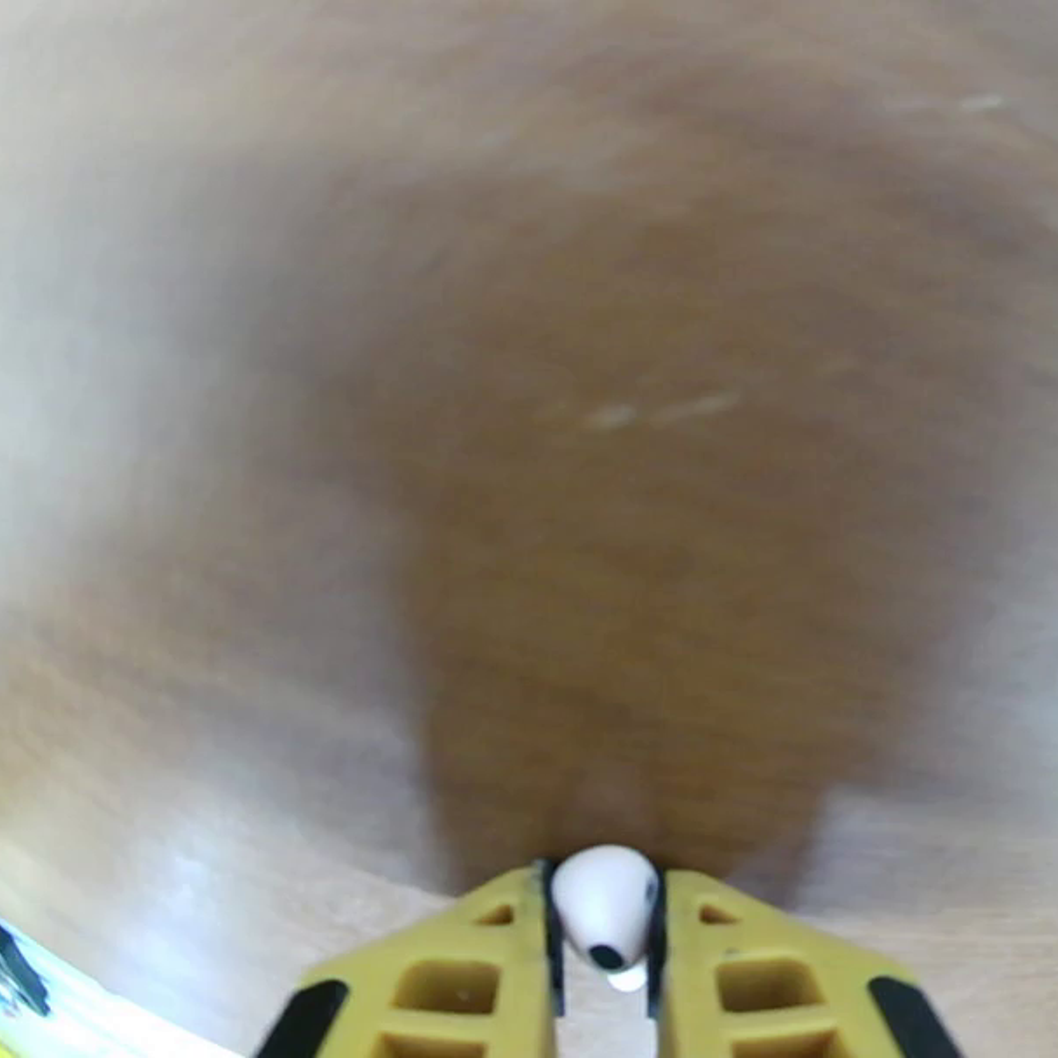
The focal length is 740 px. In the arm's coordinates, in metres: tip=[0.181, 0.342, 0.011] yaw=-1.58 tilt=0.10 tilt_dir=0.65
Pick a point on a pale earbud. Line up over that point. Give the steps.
Pale earbud: pixel (608, 883)
Going straight down, the gripper lands at: (636, 898)
Offset right in the image ≈ -0.003 m
Offset up in the image ≈ 0.010 m
Image right, in the arm's axes = (cos(yaw), sin(yaw)) = (cos(-1.58), sin(-1.58)) = (-0.009, -1.000)
Image up, in the arm's axes = (-sin(yaw), cos(yaw)) = (1.000, -0.009)
Move = offset right × image right + offset up × image up = -0.003 × (-0.009, -1.000) + 0.010 × (1.000, -0.009) = (0.010, 0.003) m
Goal = tip + move = (0.181, 0.342) + (0.010, 0.003) = (0.191, 0.345) m
Length of the move = √(0.010² + 0.003²) = 0.010 m
Lined up before the move (within 0.02 m)? 0.010 < 0.02, so yes
